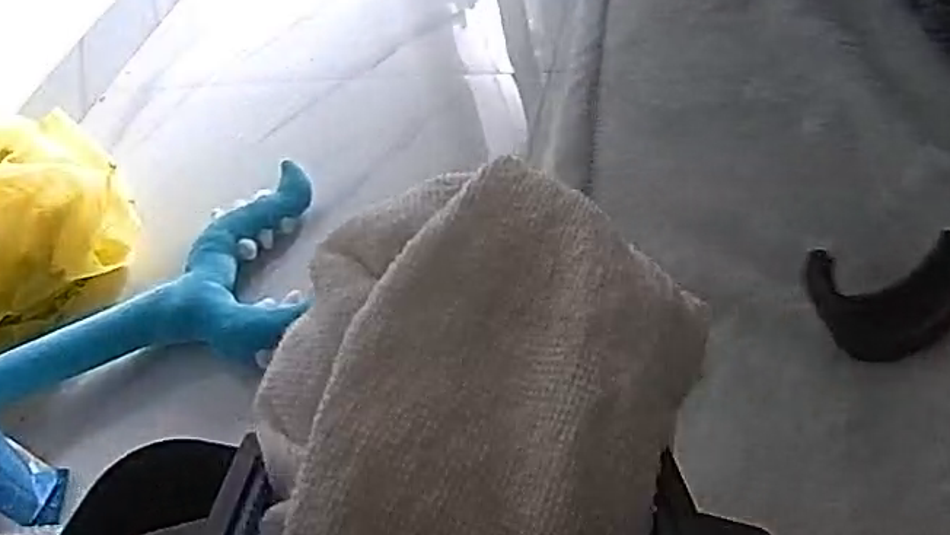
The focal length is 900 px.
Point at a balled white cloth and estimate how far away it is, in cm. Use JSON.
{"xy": [472, 401], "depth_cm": 9.8}
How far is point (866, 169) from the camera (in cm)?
25.4
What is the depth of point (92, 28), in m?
1.295
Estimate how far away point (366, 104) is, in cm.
112.7
